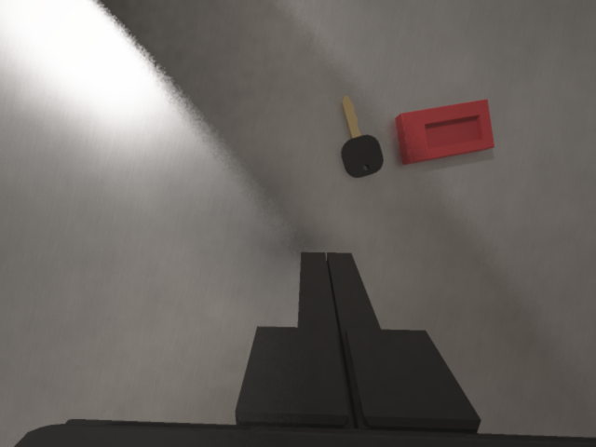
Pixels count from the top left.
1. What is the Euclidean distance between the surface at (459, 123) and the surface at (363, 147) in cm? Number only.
6.7
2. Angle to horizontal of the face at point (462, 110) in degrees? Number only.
0
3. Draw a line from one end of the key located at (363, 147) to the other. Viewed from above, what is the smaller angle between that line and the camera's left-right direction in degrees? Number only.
73
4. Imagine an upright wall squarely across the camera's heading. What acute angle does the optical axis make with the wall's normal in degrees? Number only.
85
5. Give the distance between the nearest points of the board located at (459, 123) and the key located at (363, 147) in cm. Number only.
1.4
